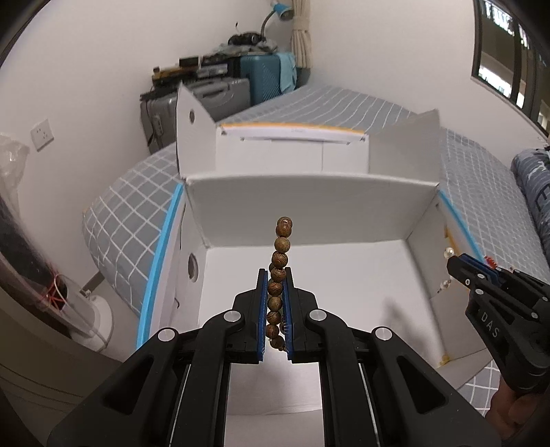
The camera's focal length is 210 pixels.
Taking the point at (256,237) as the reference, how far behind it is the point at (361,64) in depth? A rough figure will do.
58 centimetres
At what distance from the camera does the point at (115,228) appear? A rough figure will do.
31 centimetres
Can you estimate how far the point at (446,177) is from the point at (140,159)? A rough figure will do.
121 centimetres
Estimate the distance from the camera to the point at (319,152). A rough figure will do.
43 centimetres
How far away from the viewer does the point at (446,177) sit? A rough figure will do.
52 centimetres
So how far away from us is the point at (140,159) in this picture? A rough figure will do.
78 centimetres
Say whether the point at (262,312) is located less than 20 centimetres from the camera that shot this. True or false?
true
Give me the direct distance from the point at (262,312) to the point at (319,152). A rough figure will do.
41 centimetres
